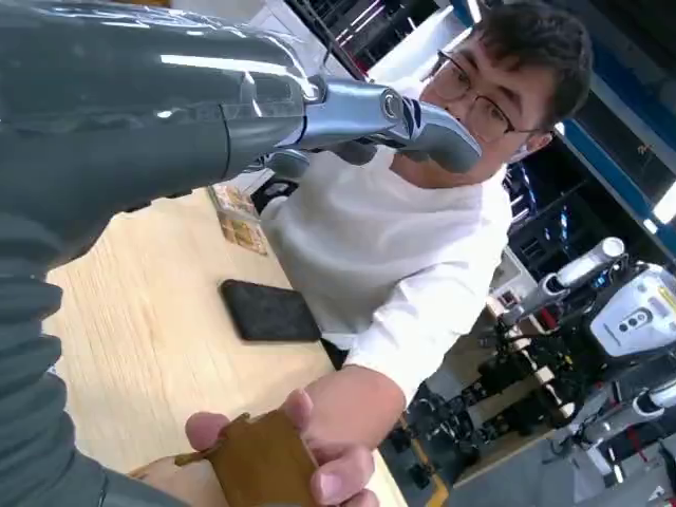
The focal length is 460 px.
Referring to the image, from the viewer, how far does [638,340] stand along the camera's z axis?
1.691 metres

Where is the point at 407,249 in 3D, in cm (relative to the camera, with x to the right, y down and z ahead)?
(9.7, -0.5, 63.8)

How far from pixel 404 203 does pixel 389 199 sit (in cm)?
2.2

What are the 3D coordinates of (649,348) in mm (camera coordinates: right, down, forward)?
(1188, 361, 1680)

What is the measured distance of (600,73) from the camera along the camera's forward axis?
159.74 inches

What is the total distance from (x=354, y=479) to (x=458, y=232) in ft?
1.439

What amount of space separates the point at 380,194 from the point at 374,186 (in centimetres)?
1.5

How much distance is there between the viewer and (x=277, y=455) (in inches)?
9.21

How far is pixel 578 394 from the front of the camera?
1.892 m

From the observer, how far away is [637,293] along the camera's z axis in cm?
172.2

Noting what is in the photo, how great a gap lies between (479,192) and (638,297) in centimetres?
149.2

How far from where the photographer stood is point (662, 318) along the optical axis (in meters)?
1.659

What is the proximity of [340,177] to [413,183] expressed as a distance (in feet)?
0.354

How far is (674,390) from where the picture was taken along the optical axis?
1648 millimetres

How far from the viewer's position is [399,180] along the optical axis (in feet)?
2.096

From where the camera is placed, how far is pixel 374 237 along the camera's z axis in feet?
2.138

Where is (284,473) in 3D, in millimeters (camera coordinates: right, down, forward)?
(-27, 111, 231)
